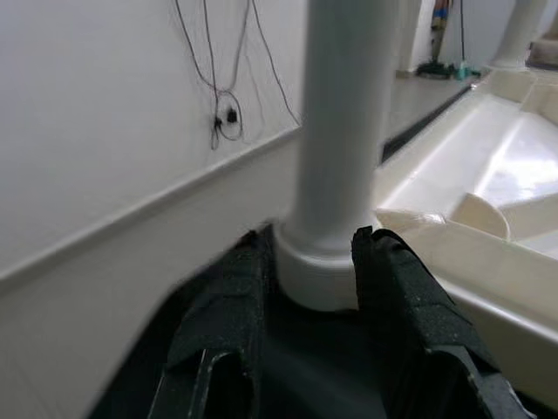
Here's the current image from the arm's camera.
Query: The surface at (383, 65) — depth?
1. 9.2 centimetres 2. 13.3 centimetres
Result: 2.
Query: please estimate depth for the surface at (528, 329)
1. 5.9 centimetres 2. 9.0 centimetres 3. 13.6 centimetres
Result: 3.
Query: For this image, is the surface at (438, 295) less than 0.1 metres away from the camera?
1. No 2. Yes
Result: 2.
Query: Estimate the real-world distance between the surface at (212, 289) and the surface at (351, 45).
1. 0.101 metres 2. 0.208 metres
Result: 1.
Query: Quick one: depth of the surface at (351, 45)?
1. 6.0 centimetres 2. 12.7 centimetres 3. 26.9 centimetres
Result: 2.
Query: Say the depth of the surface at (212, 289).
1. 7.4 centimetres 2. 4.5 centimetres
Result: 1.
